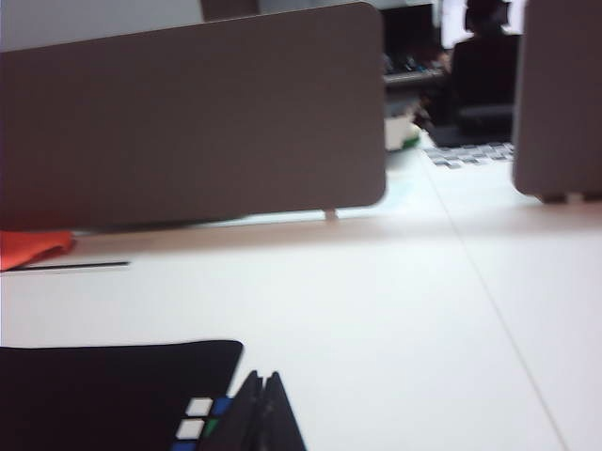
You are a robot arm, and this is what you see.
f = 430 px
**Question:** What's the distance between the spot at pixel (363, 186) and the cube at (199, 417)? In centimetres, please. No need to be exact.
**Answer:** 50 cm

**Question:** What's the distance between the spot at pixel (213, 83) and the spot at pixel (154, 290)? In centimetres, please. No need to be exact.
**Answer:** 33 cm

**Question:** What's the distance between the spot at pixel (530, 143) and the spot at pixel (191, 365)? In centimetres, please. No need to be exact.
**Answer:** 59 cm

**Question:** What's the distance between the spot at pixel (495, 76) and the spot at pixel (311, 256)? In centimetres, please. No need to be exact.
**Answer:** 243 cm

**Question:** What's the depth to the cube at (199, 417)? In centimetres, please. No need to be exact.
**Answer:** 30 cm

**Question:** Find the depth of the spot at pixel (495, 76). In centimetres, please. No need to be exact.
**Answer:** 258 cm

